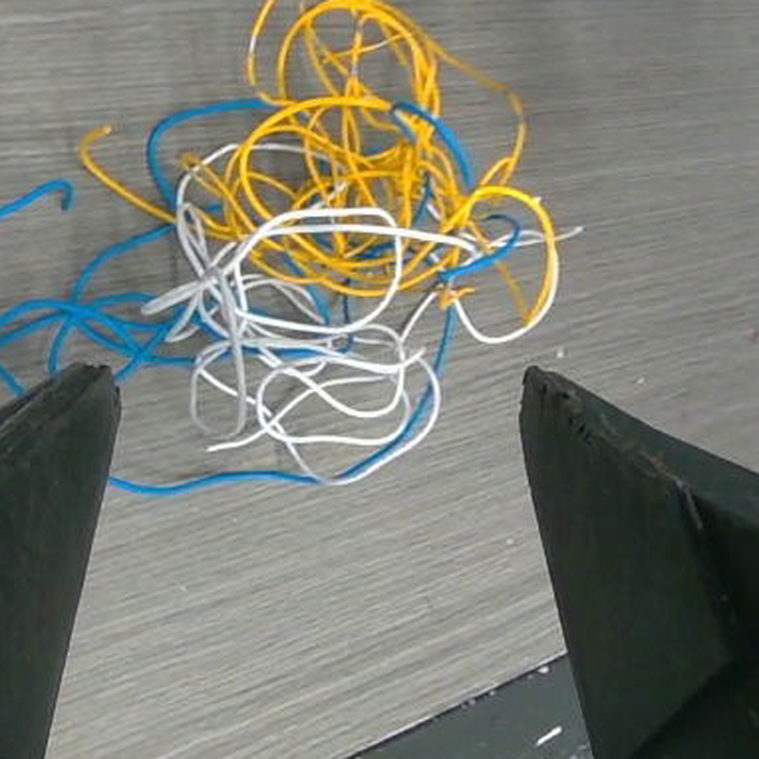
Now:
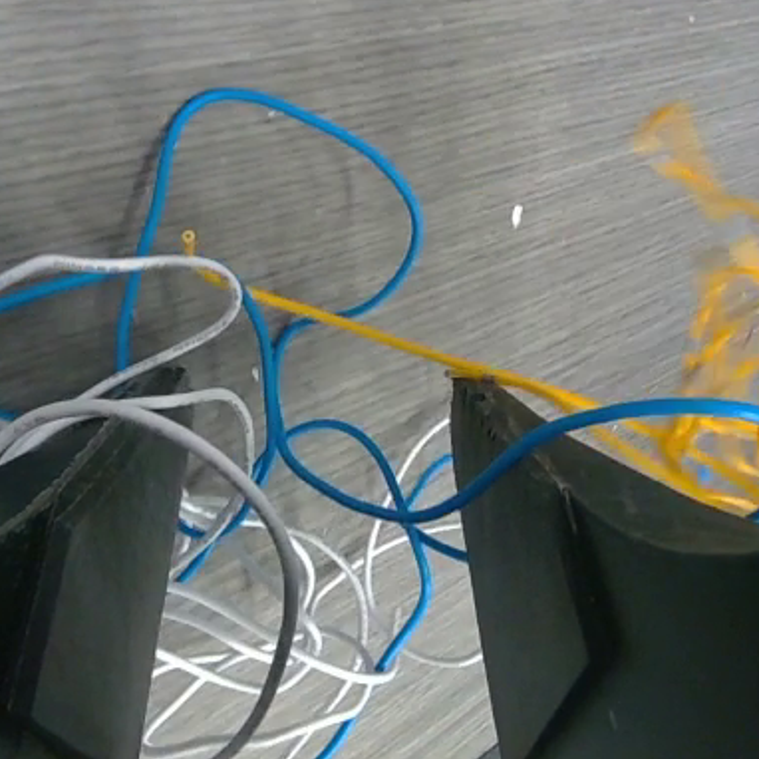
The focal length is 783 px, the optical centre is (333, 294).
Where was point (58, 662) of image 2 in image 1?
on the gripper
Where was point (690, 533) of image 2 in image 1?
on the gripper
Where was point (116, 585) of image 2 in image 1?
on the gripper
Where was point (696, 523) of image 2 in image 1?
on the gripper
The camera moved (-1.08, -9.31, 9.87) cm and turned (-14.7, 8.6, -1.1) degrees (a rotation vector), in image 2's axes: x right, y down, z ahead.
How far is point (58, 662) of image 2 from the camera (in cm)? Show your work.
Same point in image 1: it moves with the camera, so can't triangulate
Depth by eye ≈ 7.9 cm
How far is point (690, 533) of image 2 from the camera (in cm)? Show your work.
Same point in image 1: it moves with the camera, so can't triangulate
Depth by eye ≈ 7.2 cm
